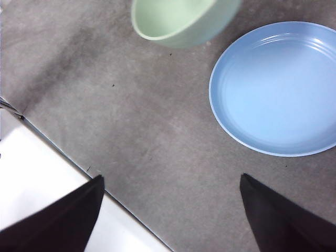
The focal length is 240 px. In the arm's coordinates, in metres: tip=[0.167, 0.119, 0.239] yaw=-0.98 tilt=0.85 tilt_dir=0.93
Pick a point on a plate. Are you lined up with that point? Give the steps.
Plate: at (278, 88)
Spot straight below the gripper: (231, 212)
Error right in the picture ≈ 0.083 m
Error up in the picture ≈ 0.166 m
Picture right, in the arm's axes = (cos(yaw), sin(yaw)) = (cos(-0.98), sin(-0.98)) = (0.557, -0.830)
Picture up, in the arm's axes = (-sin(yaw), cos(yaw)) = (0.830, 0.557)
Move = error right × picture right + error up × picture up = 0.083 × (0.557, -0.830) + 0.166 × (0.830, 0.557) = (0.184, 0.024) m
New position = tip + move = (0.167, 0.119) + (0.184, 0.024) = (0.351, 0.143) m
Length of the move = √(0.184² + 0.024²) = 0.186 m
Lined up (within 0.02 m)? 0.186 ≥ 0.02, so no
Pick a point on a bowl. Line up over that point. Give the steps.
Bowl: at (181, 20)
Spot straight below the gripper: (231, 212)
Error right in the picture ≈ -0.039 m
Error up in the picture ≈ 0.262 m
Picture right, in the arm's axes = (cos(yaw), sin(yaw)) = (cos(-0.98), sin(-0.98)) = (0.557, -0.830)
Picture up, in the arm's axes = (-sin(yaw), cos(yaw)) = (0.830, 0.557)
Move = error right × picture right + error up × picture up = -0.039 × (0.557, -0.830) + 0.262 × (0.830, 0.557) = (0.196, 0.178) m
New position = tip + move = (0.167, 0.119) + (0.196, 0.178) = (0.363, 0.297) m
Length of the move = √(0.196² + 0.178²) = 0.265 m
Already lined up (within 0.02 m)? 0.265 ≥ 0.02, so no
